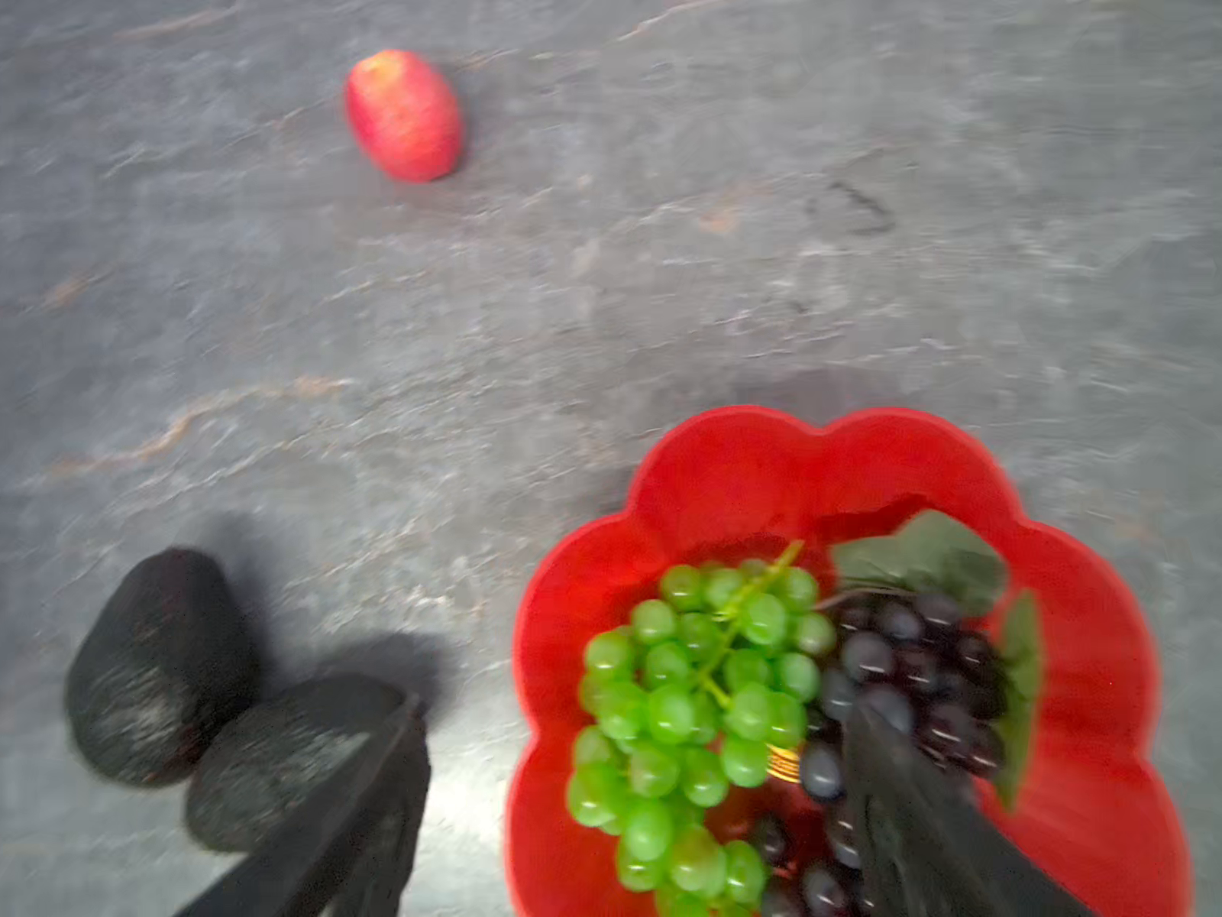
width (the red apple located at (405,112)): 5.5 cm
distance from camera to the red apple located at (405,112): 26.0 cm
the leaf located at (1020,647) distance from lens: 19.6 cm
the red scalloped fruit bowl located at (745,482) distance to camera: 23.4 cm
